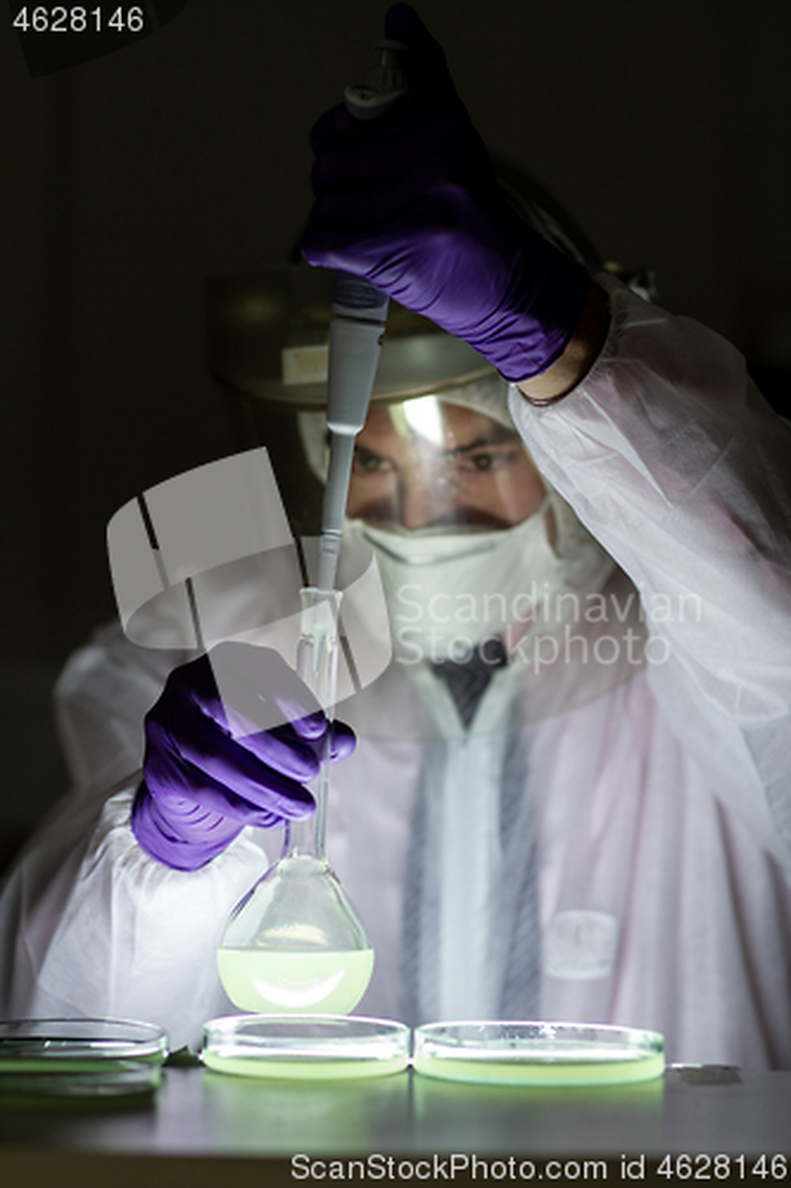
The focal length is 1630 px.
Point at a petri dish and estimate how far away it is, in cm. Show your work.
Pixel: (538, 1053)
Edges: (414, 1051), (663, 1056)
Apparent span = √((663 - 414)² + (1056 - 1051)²) = 249 px
True span ≈ 8.9 cm
Depth = focal length × true span / apparent span = 1630 × 8.9 / 249 = 58.3 cm
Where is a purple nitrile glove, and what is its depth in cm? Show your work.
Pixel: (229, 759)
Edges: (150, 856), (293, 673)
Apparent span = √((293 - 150)² + (856 - 673)²) = 232 px
True span ≈ 10.2 cm
Depth = focal length × true span / apparent span = 1630 × 10.2 / 232 = 71.7 cm
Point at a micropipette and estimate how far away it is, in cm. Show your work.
Pixel: (355, 336)
Edges: (326, 588), (388, 41)
Apparent span = √((388 - 326)² + (588 - 41)²) = 551 px
True span ≈ 22.3 cm
Depth = focal length × true span / apparent span = 1630 × 22.3 / 551 = 66.0 cm
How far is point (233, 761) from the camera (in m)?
0.70
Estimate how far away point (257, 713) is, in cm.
70.1
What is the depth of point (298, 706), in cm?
68.7
